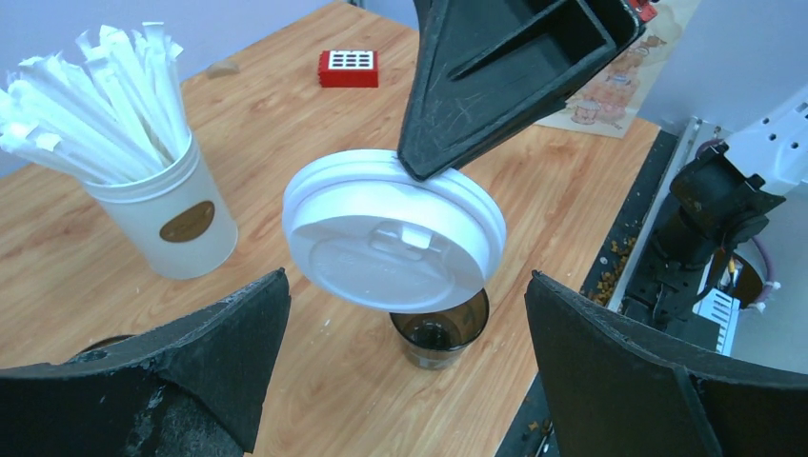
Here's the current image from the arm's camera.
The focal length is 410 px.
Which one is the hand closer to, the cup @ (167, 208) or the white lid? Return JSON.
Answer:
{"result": "white lid"}
